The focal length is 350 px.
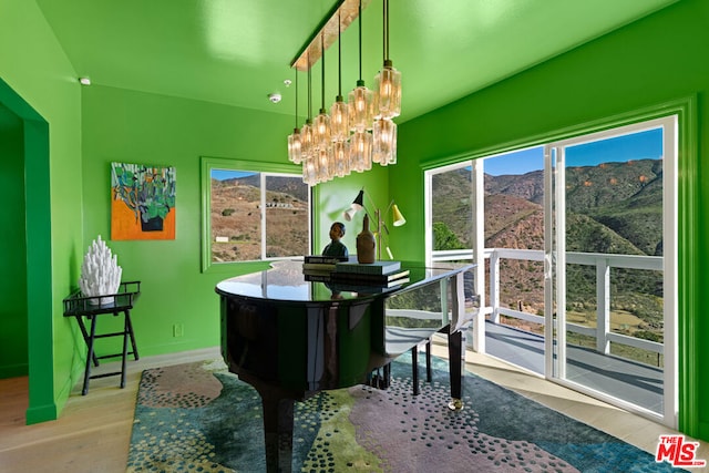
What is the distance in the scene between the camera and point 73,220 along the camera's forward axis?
2982 mm

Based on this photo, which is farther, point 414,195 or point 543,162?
point 414,195

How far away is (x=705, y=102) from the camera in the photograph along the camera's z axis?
6.79 feet

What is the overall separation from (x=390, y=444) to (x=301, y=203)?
3.04 meters

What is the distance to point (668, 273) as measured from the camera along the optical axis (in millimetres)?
2273

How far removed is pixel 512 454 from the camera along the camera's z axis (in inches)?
77.1

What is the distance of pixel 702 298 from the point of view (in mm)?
2107

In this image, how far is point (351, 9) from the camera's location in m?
2.17

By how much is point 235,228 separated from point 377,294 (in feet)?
9.44

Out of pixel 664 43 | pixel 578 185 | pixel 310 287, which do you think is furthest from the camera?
pixel 578 185

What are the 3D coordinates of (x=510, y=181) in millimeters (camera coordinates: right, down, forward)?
(1569, -558, 3512)

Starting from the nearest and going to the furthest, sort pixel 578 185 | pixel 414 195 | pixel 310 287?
pixel 310 287
pixel 578 185
pixel 414 195

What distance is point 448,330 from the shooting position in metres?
2.29

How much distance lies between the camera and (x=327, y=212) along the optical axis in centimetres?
453

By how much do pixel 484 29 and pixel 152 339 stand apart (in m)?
4.02

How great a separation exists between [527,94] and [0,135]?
15.1 ft

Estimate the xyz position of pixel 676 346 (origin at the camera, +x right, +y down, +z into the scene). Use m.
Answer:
(2.05, 0.70, 2.22)

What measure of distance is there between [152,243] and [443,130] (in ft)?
11.0

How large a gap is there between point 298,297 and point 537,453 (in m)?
1.67

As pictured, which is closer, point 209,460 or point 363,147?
point 209,460

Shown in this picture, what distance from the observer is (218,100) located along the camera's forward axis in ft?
12.3

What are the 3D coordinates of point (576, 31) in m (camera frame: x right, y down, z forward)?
(1.57, -1.45, 2.46)
